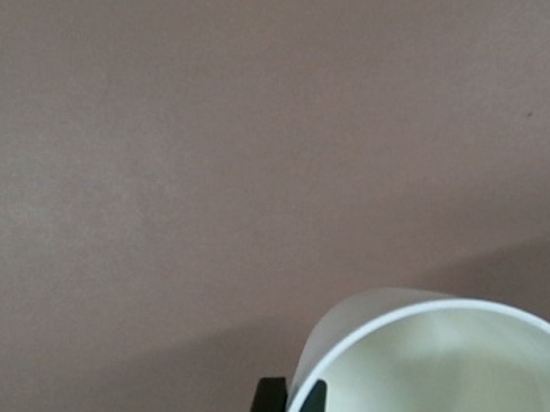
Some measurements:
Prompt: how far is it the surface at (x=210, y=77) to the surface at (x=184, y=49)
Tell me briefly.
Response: I'd say 19 millimeters.

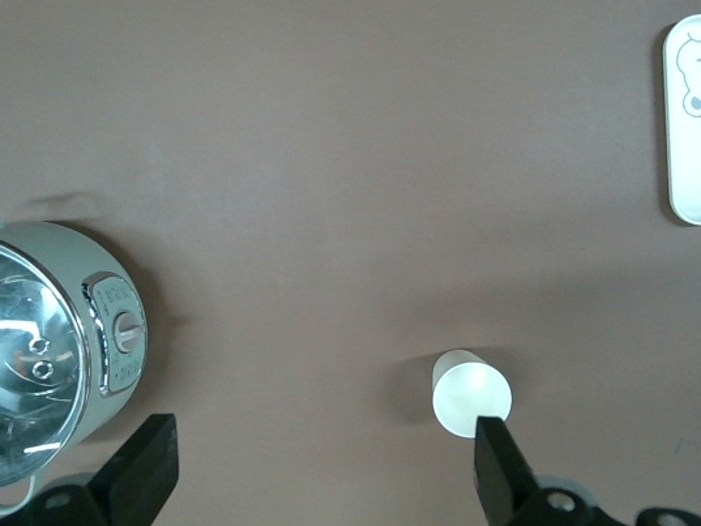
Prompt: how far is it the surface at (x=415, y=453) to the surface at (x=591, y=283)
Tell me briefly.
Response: I'd say 280 millimeters.

